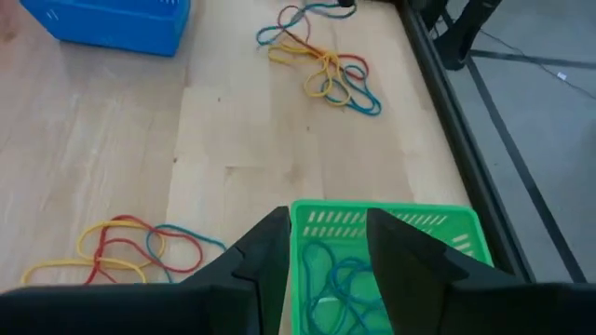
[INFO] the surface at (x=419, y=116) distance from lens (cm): 37
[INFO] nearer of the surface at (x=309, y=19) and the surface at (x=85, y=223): surface at (x=85, y=223)
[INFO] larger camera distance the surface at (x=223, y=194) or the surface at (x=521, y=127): surface at (x=521, y=127)
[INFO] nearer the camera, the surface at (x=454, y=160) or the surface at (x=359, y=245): surface at (x=359, y=245)
